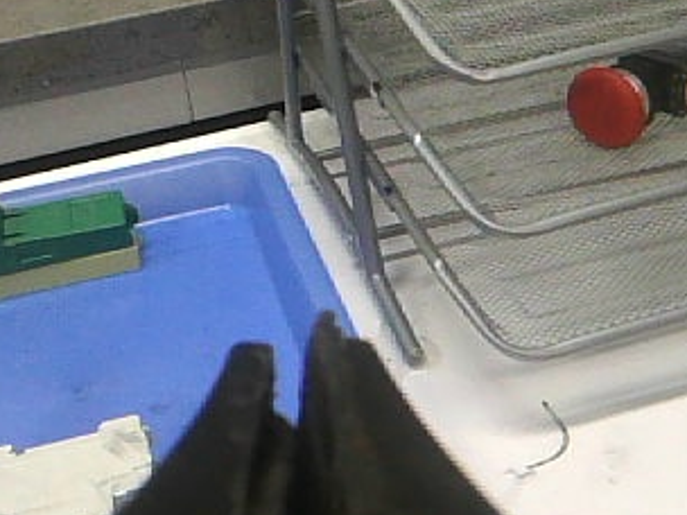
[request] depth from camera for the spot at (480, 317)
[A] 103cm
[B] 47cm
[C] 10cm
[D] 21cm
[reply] B
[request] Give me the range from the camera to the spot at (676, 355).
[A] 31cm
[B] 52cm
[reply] B
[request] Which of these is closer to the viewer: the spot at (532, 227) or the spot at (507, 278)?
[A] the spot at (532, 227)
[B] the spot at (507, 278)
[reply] A
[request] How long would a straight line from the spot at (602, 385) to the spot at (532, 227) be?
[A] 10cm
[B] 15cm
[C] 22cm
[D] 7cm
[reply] A
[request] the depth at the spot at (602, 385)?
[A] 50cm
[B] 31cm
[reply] A
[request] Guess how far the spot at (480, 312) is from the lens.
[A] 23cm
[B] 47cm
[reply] B
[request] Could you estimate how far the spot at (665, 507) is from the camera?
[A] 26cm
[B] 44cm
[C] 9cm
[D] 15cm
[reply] B
